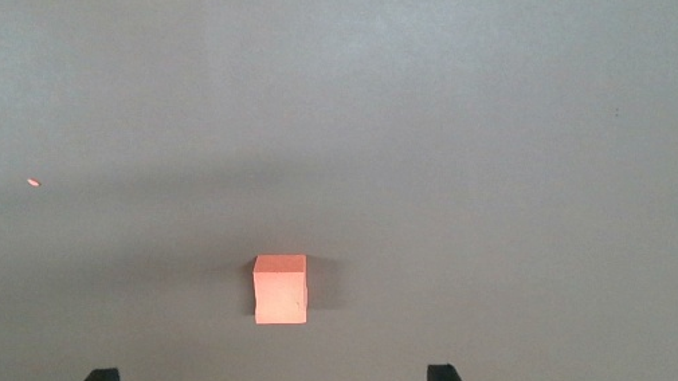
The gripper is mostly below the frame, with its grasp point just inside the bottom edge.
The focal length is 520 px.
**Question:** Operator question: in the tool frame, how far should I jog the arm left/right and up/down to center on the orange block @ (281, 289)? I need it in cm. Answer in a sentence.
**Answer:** To center the orange block @ (281, 289) on the tool axis, the gripper moves 1.8 centimetres left and 10.9 centimetres down.

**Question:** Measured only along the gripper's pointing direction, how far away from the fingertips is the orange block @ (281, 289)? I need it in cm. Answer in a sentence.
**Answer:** Only counting the approach direction, the orange block @ (281, 289) is forward of the fingertip plane by 42.2 centimetres.

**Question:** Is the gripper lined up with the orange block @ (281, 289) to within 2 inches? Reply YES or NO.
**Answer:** NO

